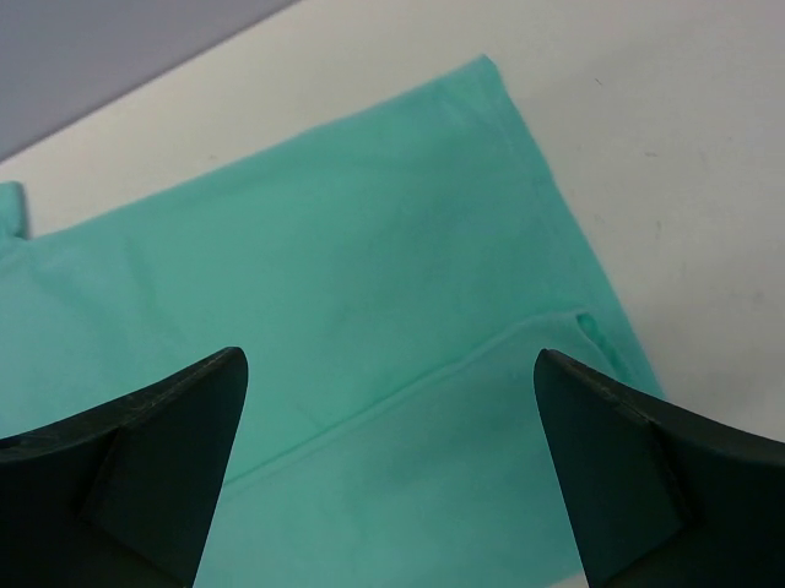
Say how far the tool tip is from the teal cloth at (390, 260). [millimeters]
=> 165
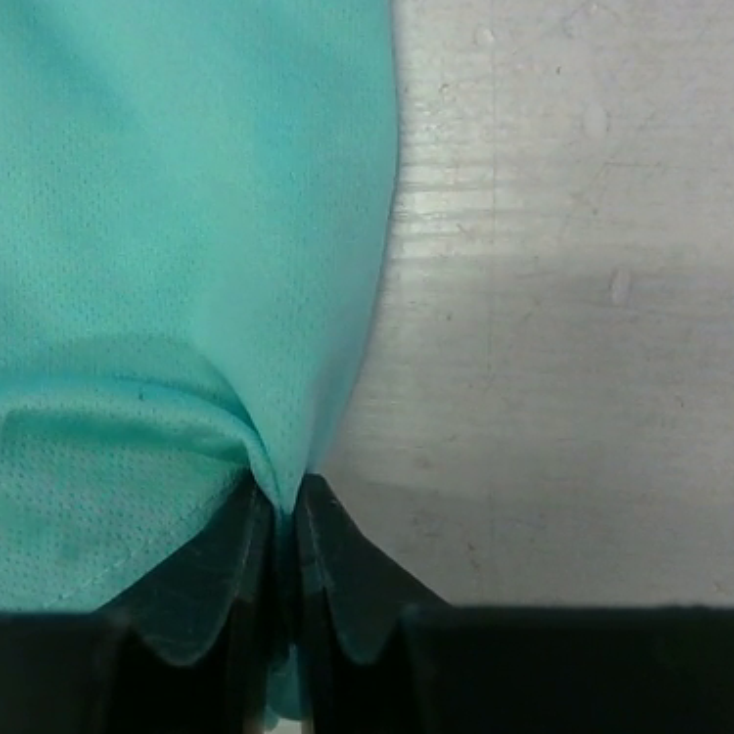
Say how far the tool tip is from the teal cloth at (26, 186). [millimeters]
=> 74
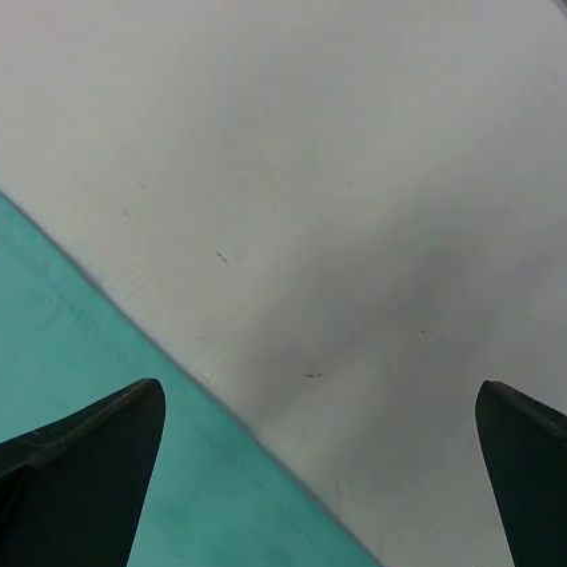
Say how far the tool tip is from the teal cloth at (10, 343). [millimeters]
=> 140
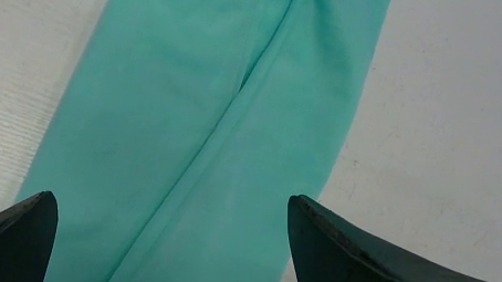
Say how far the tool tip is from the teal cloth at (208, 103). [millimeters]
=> 193
